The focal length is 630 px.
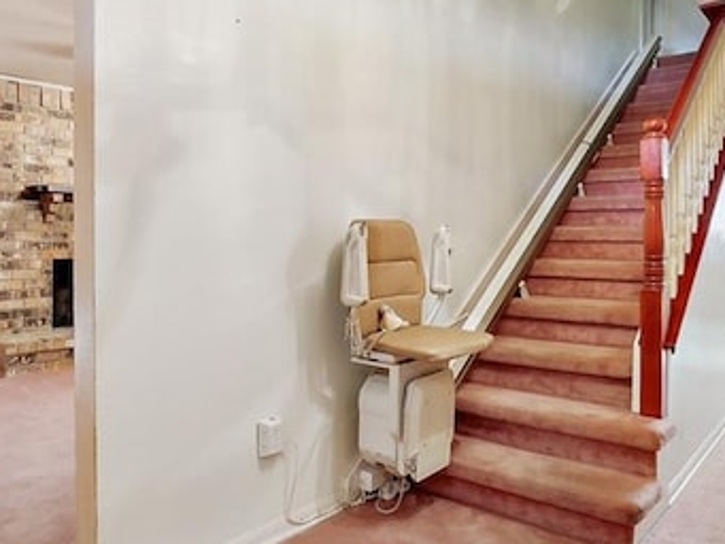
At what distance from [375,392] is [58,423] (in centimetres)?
248

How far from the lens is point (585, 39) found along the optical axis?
4770mm

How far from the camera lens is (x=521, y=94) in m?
3.97

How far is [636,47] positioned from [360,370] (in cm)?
471

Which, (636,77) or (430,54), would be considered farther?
(636,77)

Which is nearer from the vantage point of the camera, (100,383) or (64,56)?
(100,383)

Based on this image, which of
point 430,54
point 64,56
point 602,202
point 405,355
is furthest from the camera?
point 64,56

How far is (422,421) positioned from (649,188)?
1387 millimetres

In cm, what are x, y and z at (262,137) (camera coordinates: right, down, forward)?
(-36, -50, 237)

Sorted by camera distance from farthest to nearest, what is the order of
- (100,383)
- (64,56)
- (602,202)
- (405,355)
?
1. (64,56)
2. (602,202)
3. (405,355)
4. (100,383)

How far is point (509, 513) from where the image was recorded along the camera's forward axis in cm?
259

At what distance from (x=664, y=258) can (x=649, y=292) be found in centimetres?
17

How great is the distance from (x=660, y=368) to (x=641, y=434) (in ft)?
0.94

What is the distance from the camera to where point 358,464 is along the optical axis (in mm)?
2790

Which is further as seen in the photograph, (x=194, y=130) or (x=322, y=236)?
(x=322, y=236)

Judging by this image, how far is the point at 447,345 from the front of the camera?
240 centimetres

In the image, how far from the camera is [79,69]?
196 cm

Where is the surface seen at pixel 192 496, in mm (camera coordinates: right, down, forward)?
(-556, 750, 2216)

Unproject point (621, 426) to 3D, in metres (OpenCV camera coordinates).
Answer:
(1.09, 0.64, 2.52)

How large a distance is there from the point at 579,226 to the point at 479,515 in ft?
7.45

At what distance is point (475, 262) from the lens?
142 inches

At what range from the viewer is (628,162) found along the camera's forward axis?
14.8 feet

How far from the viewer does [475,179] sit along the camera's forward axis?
3.56m
